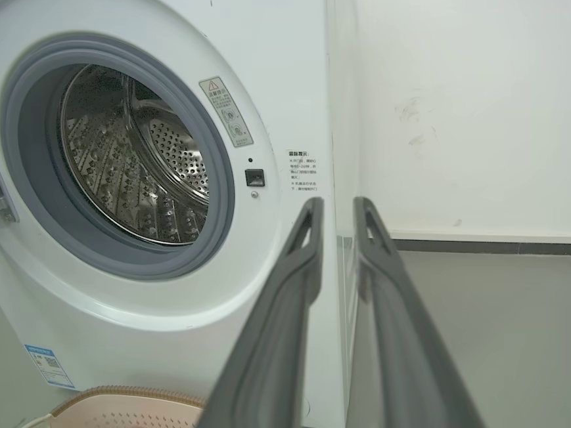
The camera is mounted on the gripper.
In image terms, the vertical direction the porthole lip must move to reach the machine near (138, 180) is up.
the porthole lip is the destination; in depth from the camera, the machine near (138, 180) goes closer
